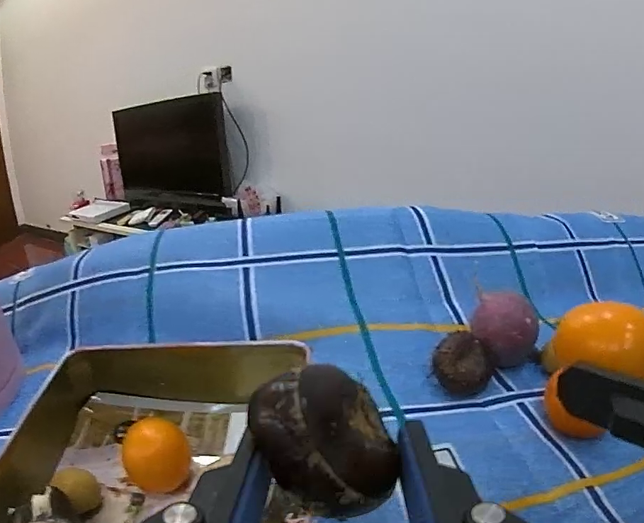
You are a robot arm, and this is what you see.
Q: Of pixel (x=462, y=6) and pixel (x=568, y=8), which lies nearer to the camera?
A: Pixel (x=568, y=8)
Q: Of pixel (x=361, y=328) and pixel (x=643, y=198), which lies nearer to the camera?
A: Pixel (x=361, y=328)
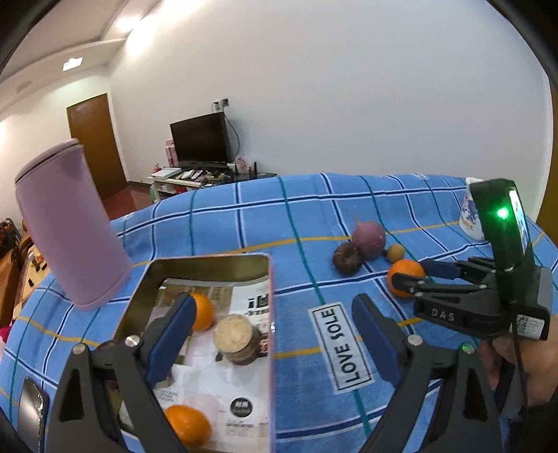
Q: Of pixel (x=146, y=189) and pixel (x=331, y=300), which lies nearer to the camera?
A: Pixel (x=331, y=300)
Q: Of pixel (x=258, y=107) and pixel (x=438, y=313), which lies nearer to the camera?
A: Pixel (x=438, y=313)
